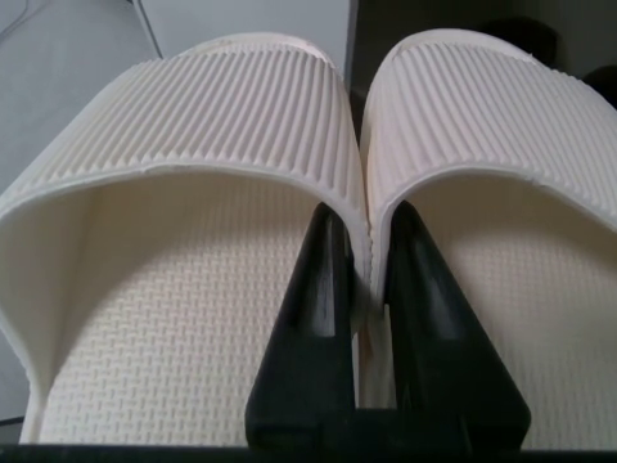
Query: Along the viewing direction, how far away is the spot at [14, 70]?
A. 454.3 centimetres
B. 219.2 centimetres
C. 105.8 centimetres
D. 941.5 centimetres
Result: C. 105.8 centimetres
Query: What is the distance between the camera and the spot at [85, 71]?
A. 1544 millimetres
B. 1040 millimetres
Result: B. 1040 millimetres
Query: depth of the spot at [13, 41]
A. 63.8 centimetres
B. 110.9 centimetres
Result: B. 110.9 centimetres
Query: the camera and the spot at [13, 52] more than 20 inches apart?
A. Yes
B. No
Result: A. Yes
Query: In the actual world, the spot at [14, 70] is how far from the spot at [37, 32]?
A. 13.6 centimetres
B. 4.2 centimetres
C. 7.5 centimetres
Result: A. 13.6 centimetres
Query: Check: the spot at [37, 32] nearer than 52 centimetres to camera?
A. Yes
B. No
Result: B. No
